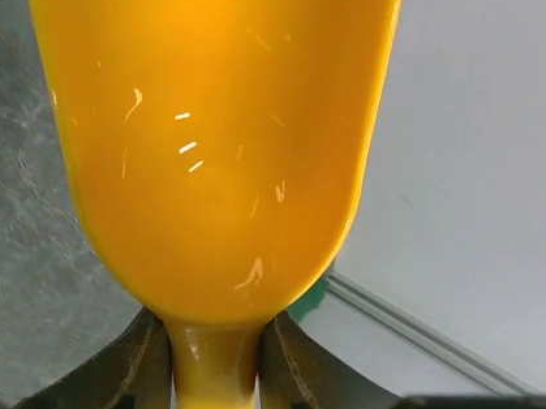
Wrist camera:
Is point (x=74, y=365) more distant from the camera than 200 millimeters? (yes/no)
yes
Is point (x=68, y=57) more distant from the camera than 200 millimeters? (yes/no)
no
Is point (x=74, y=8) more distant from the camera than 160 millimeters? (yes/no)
no
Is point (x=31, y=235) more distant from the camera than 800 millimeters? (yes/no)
no
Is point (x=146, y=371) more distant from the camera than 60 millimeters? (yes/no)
yes
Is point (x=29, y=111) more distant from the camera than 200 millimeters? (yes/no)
yes
